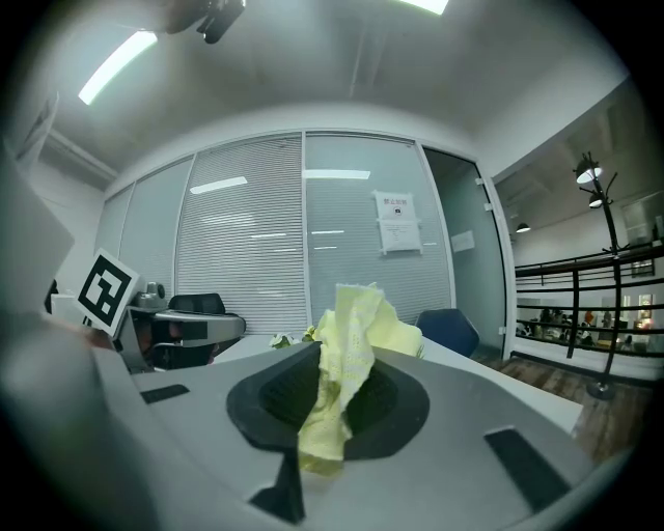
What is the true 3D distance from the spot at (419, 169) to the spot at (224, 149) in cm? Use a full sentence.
A string stretched from the spot at (419, 169) to the spot at (224, 149) would measure 186.0 cm.
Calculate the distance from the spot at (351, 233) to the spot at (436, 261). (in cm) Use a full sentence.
Taking depth into account, the spot at (351, 233) and the spot at (436, 261) are 71.9 cm apart.
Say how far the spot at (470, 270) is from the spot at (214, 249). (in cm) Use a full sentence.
In the real scene, the spot at (470, 270) and the spot at (214, 249) are separated by 270.5 cm, point to point.
